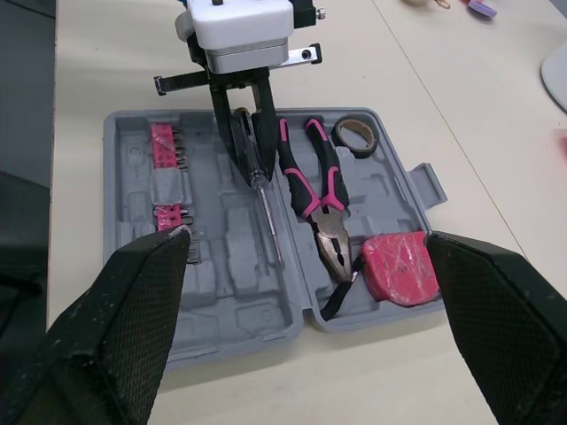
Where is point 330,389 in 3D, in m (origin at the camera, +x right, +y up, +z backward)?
(0.032, -0.115, -0.225)

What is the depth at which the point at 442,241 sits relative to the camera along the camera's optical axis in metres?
0.093

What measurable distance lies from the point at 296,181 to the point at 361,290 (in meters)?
0.098

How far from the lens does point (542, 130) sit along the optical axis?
0.423 m

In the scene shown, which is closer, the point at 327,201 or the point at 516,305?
the point at 516,305

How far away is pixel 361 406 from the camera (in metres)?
0.224

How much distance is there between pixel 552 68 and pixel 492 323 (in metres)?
0.555

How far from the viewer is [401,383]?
235 mm

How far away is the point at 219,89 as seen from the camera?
0.234 meters

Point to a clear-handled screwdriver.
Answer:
(266,200)

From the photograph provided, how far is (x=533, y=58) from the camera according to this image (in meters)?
0.506

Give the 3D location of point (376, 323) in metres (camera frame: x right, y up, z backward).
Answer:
(0.067, -0.076, -0.240)

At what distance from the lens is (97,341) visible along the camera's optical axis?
0.054 m

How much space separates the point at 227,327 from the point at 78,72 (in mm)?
260

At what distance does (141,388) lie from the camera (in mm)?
67

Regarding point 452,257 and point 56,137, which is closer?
point 452,257

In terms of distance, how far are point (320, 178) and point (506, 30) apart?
0.475 meters

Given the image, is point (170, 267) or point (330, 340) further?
point (330, 340)
